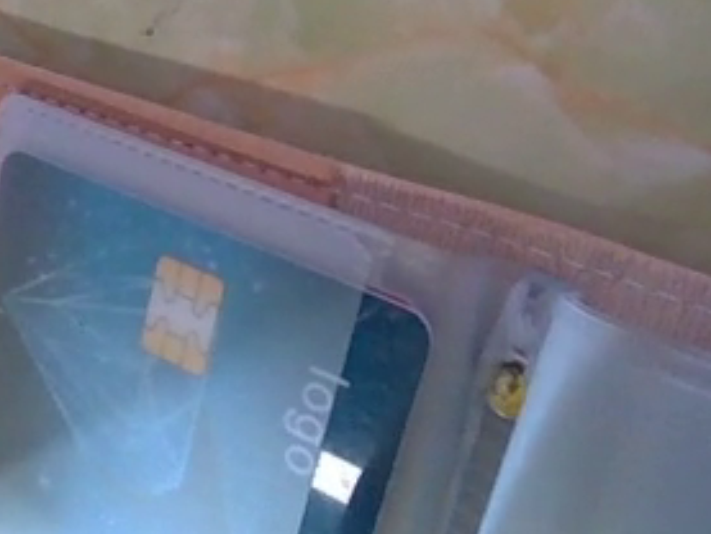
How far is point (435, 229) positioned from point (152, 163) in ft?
0.11

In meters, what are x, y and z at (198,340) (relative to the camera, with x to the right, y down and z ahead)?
(-0.017, 0.008, 0.109)

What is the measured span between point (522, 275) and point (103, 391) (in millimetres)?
52

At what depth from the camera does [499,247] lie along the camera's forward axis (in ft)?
0.32

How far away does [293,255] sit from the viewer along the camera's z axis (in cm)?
10.3

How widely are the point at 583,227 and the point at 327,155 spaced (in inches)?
1.08

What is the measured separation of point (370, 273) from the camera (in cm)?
10.0

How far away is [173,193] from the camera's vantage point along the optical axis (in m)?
0.11

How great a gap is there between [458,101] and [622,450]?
0.04m

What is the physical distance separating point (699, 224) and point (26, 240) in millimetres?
76

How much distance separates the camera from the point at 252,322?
0.349ft

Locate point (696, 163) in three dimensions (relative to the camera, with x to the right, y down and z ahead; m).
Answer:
(0.030, -0.009, 0.091)

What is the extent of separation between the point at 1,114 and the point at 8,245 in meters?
0.02

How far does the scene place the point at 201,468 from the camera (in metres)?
0.11

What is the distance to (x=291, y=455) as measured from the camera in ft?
0.35

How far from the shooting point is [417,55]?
0.10 metres

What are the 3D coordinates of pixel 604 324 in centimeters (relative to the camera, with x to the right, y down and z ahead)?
(2.2, 0.5, 9.1)

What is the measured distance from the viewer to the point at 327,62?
0.10m
